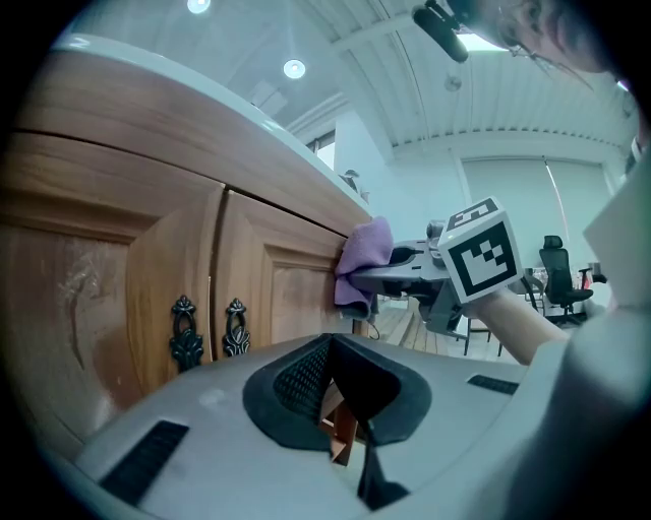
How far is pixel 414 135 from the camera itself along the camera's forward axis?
6.191 ft

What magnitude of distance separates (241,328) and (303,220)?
4.47 inches

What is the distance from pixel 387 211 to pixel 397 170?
2.522ft

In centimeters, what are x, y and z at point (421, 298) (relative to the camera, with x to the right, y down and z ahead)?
(10.8, 4.6, 15.8)

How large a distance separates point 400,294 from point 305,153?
0.638 feet

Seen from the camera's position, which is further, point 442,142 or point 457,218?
point 442,142

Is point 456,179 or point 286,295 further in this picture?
point 456,179

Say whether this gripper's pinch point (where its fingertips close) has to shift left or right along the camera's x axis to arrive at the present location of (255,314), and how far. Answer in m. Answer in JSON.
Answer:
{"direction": "left", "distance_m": 0.064}

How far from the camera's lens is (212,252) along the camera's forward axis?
0.281 ft

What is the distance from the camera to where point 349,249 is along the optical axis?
194 millimetres

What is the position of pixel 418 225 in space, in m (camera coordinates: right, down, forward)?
(1.308, -0.473, 2.008)

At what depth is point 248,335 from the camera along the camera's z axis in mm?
101

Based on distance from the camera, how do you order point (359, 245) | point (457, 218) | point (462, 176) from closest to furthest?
1. point (457, 218)
2. point (359, 245)
3. point (462, 176)

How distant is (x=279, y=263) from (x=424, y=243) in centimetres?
18.2

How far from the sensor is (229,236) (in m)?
0.095

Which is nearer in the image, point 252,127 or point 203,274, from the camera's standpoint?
point 203,274

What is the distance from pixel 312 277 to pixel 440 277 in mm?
132

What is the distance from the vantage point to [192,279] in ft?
0.246

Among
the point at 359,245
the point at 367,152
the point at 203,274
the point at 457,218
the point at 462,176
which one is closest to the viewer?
the point at 203,274

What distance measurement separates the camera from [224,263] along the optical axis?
0.092m

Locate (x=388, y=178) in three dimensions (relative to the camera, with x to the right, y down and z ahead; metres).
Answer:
(1.005, -1.350, 2.303)

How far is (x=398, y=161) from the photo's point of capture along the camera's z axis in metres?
2.208

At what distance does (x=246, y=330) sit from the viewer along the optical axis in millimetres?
101

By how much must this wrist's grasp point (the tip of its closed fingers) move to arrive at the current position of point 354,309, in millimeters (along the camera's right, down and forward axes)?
(29, 18, 97)

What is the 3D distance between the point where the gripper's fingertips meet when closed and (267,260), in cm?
7.9

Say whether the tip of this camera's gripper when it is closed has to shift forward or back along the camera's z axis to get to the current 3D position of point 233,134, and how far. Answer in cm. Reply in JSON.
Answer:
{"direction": "back", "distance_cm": 1.9}

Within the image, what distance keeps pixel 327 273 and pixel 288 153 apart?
0.147 meters
